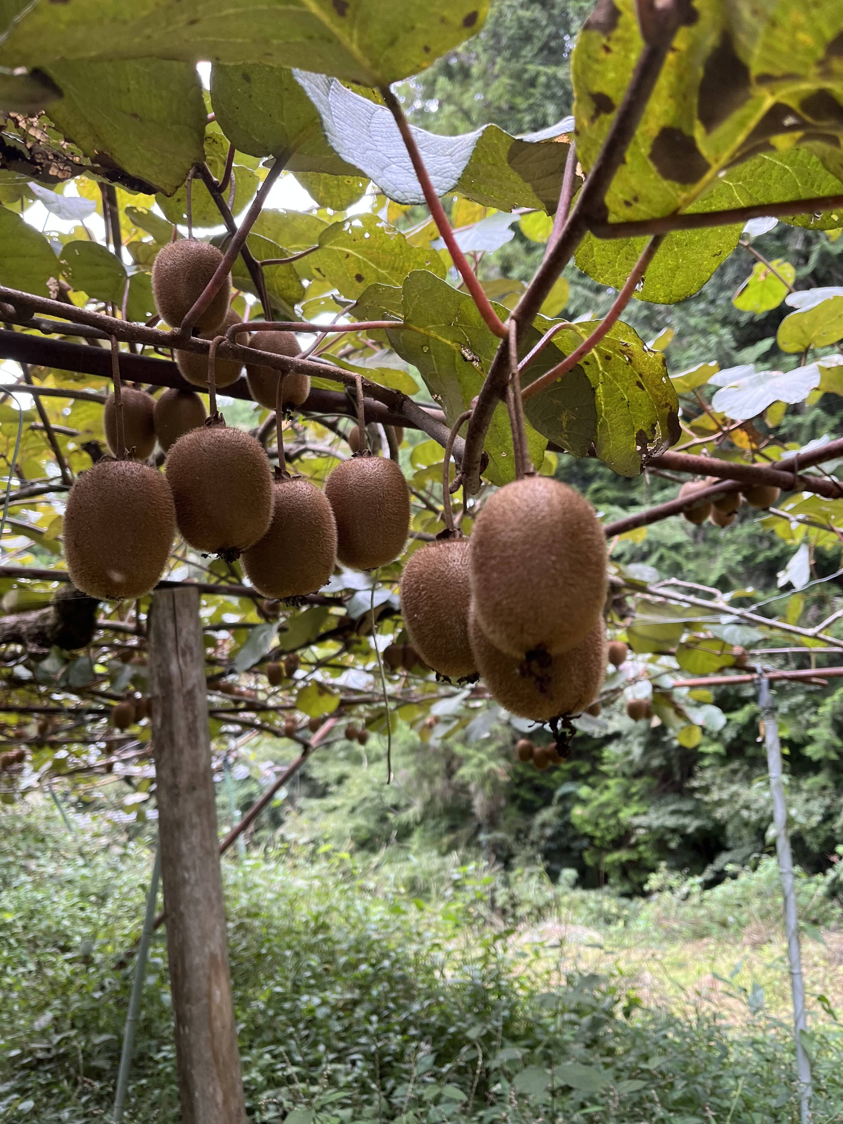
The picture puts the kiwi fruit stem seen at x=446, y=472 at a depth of 0.482 m.
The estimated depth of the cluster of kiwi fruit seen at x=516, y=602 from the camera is 0.372 m.
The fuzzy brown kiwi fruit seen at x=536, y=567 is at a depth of 0.373 m.
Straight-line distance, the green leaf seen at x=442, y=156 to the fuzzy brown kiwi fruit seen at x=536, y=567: 0.233 m.
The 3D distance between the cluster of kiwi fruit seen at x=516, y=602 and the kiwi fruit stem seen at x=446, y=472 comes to 0.124 m.
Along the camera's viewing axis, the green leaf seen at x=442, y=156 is 0.500 m out.
